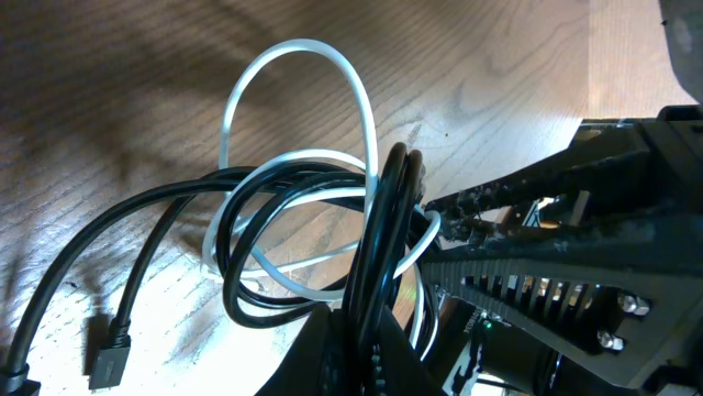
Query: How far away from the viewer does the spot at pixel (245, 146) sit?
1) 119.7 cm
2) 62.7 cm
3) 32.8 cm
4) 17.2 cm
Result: 4) 17.2 cm
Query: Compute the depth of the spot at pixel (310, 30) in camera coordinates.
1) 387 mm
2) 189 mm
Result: 2) 189 mm
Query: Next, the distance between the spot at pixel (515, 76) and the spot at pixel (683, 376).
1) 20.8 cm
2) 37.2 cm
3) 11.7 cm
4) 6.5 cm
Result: 2) 37.2 cm
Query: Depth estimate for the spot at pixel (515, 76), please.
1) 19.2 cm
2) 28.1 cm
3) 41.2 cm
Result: 3) 41.2 cm
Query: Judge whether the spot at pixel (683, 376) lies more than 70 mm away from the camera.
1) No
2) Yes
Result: 2) Yes
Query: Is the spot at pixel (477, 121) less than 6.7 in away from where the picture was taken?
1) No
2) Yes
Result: 1) No
